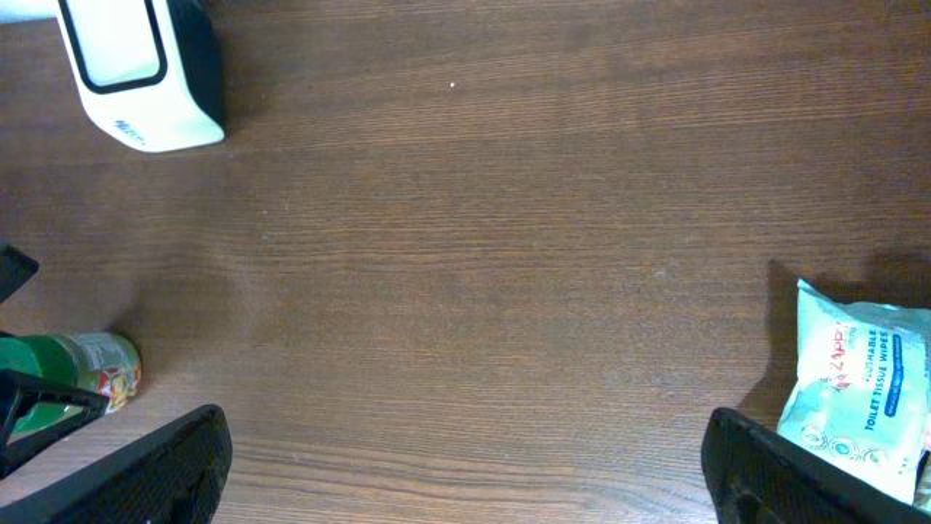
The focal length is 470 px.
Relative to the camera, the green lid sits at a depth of 12.3 inches.
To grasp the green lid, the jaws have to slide left.
